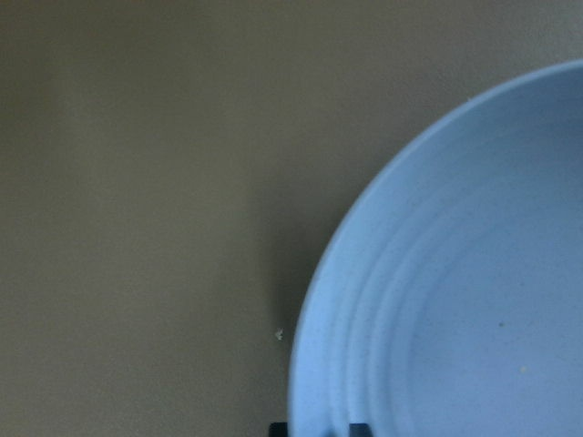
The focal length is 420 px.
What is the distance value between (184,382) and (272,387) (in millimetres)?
34

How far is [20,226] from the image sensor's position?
161 mm

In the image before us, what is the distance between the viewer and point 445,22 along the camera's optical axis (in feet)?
0.516

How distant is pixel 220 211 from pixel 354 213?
0.177 feet

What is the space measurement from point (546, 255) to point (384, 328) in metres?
0.066

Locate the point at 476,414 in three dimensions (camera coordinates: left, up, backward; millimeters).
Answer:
(-69, -73, -159)

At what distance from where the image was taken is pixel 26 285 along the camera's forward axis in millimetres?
161

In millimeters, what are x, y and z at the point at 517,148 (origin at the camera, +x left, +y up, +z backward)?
(-80, 26, -150)

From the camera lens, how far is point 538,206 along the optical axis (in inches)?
6.16

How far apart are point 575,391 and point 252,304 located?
0.126 meters

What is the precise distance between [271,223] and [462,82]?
89 millimetres

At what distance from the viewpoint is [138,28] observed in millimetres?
158

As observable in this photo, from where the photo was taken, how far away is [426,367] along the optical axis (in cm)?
15.8

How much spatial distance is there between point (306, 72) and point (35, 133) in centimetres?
10.5

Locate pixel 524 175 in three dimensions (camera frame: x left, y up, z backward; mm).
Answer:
(-84, 17, -154)

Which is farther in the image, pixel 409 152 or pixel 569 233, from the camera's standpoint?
pixel 569 233

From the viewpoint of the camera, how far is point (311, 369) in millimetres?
143

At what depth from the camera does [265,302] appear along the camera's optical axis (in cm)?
16.1

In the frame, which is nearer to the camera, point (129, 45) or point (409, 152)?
point (409, 152)

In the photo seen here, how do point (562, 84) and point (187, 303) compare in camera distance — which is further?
point (187, 303)

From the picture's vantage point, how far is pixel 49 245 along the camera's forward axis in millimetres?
161
